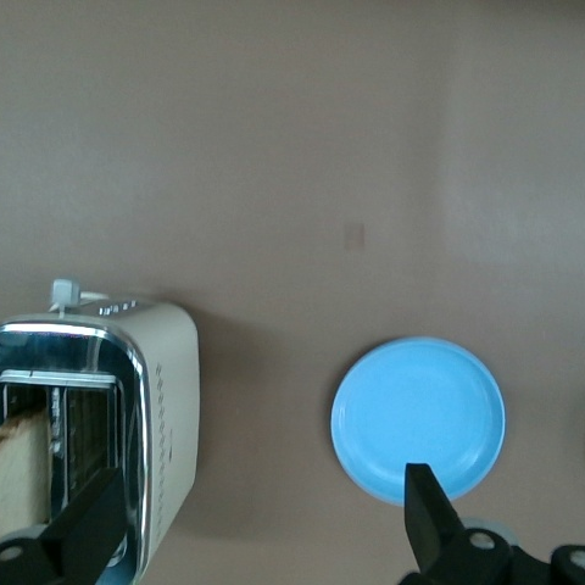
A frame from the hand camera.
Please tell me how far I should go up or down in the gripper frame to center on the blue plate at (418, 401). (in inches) 3.7 inches down.
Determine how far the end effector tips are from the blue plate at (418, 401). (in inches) Approximately 16.6 inches.
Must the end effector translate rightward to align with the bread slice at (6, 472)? No.
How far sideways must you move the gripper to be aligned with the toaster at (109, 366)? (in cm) 14.5 centimetres to the left.
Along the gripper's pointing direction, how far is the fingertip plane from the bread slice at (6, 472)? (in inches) Approximately 7.9 inches.
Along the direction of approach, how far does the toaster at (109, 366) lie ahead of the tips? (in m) Approximately 0.218 metres.
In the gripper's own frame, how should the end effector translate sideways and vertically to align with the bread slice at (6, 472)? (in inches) 8.8 inches to the left / 3.8 inches down.
